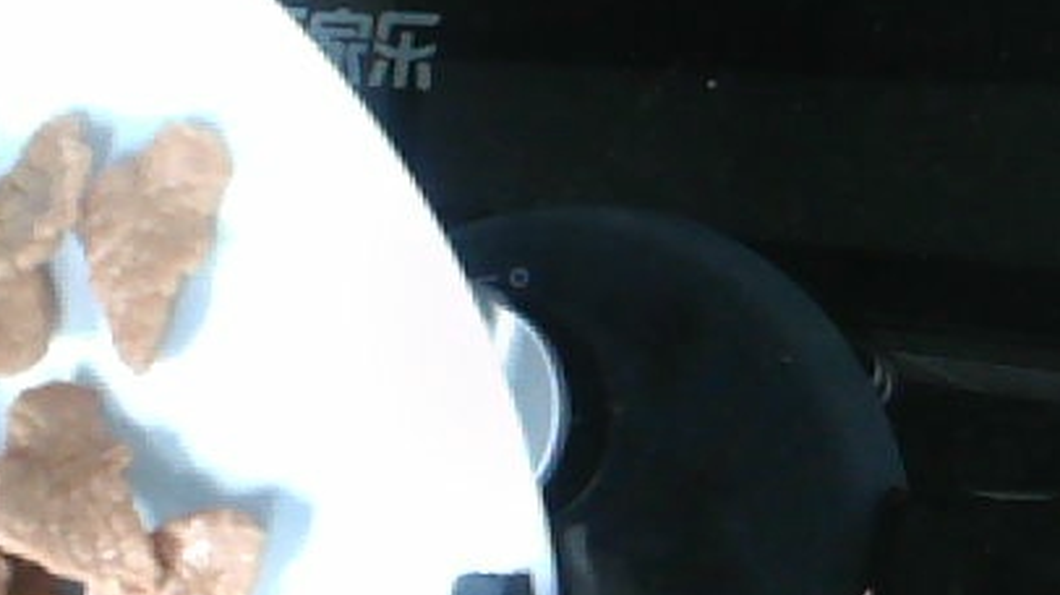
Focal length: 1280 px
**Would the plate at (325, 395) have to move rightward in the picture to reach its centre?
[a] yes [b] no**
[a]

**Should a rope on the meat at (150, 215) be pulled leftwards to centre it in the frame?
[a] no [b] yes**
[a]

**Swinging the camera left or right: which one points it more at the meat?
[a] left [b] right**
[a]

